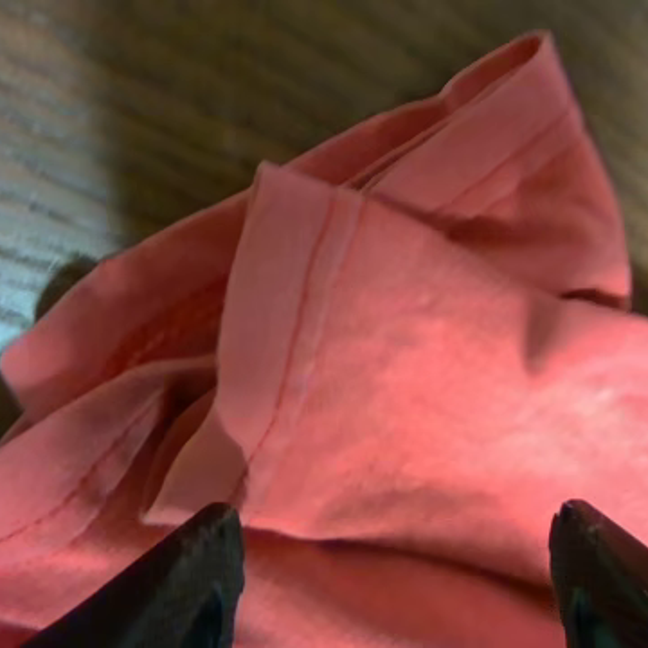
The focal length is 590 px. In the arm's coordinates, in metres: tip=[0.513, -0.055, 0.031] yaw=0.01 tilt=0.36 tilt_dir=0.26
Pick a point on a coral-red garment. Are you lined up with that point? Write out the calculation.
Coral-red garment: at (332, 362)
Going straight down, the gripper lands at: (344, 438)
Error right in the picture ≈ -0.003 m
Error up in the picture ≈ 0.018 m
Picture right, in the arm's axes = (cos(yaw), sin(yaw)) = (cos(0.01), sin(0.01)) = (1.000, 0.010)
Picture up, in the arm's axes = (-sin(yaw), cos(yaw)) = (-0.010, 1.000)
Move = error right × picture right + error up × picture up = -0.003 × (1.000, 0.010) + 0.018 × (-0.010, 1.000) = (-0.003, 0.018) m
Target = tip + move = (0.513, -0.055) + (-0.003, 0.018) = (0.510, -0.037) m
Length of the move = √((-0.003)² + 0.018²) = 0.018 m
Lined up (within 0.02 m)? 0.018 < 0.02, so yes
